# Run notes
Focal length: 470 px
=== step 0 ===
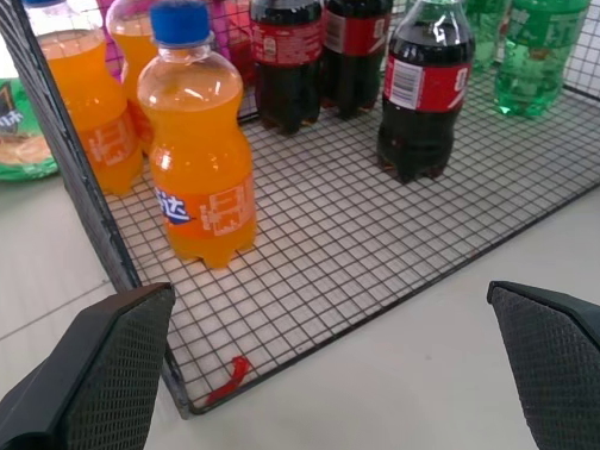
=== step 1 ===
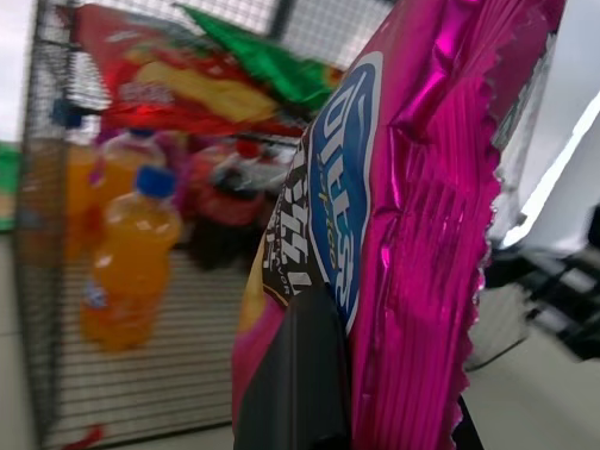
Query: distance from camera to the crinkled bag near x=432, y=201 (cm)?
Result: 6.4
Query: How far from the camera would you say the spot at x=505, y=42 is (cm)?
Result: 6.3
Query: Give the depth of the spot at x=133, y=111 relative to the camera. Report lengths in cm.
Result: 27.5
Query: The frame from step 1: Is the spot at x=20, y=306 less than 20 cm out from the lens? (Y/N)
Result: N.
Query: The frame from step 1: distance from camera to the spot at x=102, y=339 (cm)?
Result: 37.6
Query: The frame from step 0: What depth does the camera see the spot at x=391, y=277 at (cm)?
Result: 30.6
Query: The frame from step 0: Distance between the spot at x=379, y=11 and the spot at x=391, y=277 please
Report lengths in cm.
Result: 22.8
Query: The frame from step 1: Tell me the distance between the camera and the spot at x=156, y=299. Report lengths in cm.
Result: 38.0
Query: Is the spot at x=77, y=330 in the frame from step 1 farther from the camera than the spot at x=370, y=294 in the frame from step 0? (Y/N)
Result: Y.
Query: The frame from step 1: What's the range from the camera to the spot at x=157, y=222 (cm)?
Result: 34.8
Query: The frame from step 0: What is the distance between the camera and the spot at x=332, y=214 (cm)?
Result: 36.0
